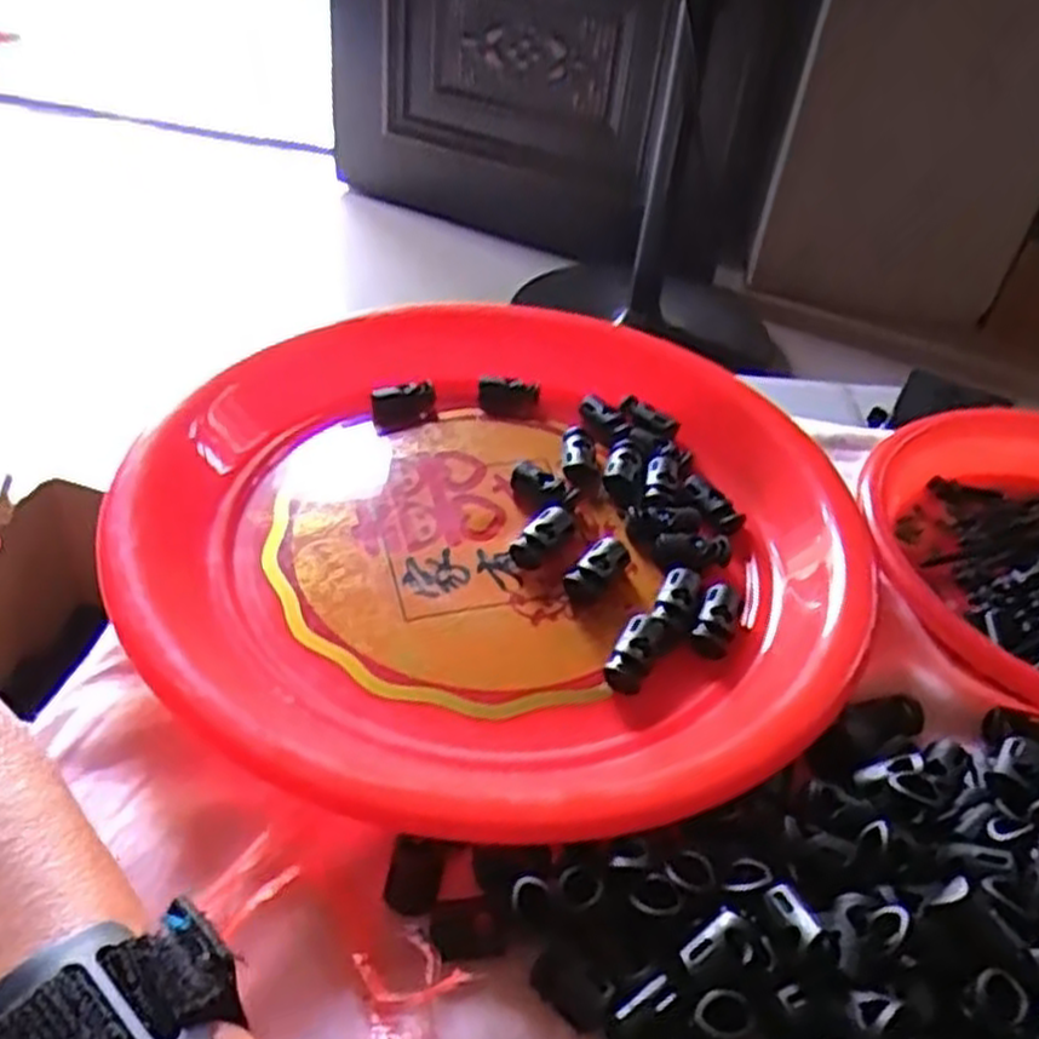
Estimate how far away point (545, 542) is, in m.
0.33
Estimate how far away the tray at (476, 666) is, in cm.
33.8
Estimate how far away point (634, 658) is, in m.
0.30
